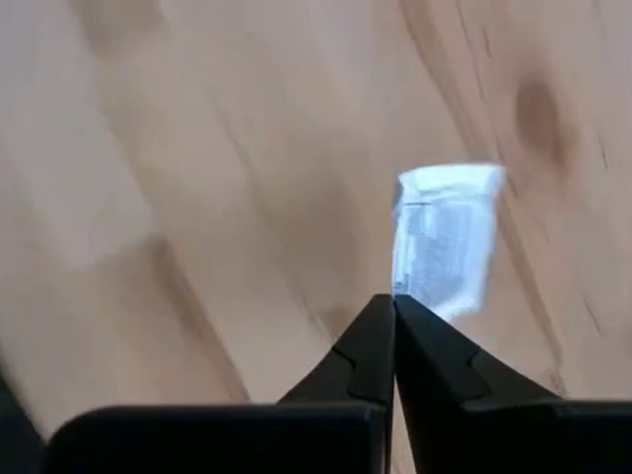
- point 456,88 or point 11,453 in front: point 456,88
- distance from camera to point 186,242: 17.7 cm
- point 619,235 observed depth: 15.8 cm
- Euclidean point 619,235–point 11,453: 27.5 cm
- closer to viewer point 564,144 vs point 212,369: point 564,144
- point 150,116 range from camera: 16.9 cm
